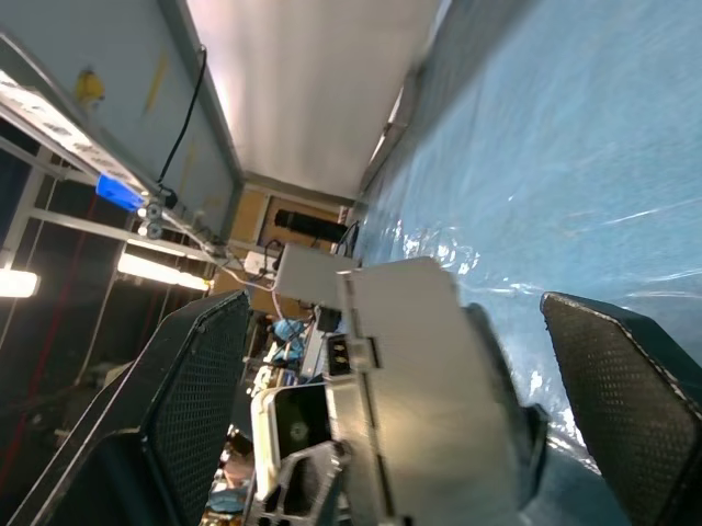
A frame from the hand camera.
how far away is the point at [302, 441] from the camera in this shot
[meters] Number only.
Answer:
0.193
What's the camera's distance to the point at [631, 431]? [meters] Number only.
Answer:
0.070
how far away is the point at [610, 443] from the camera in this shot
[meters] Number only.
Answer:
0.076
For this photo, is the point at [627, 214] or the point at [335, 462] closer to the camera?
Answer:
point at [335, 462]
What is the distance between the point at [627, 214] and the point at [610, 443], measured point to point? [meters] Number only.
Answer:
0.131
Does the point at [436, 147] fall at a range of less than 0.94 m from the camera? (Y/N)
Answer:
Y
